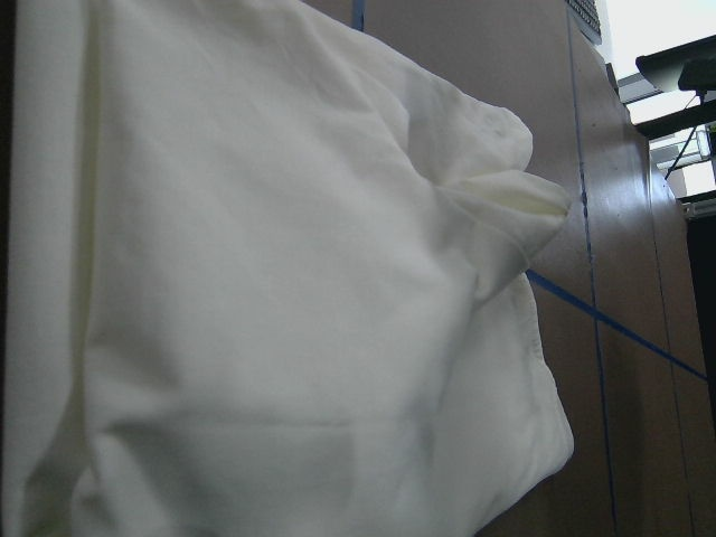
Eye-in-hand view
depth of the point at (84, 101)
Measure in cm.
14.9
How far away from the viewer does the point at (498, 195) sit? Measure in cm.
29.5
What distance separates the point at (138, 246) from the camera? Measure in cm.
15.4
Distance of the point at (120, 152) relative to the point at (656, 374)? Measure in cm.
77.4
i need the depth for the point at (120, 152)
Measure in cm.
15.5
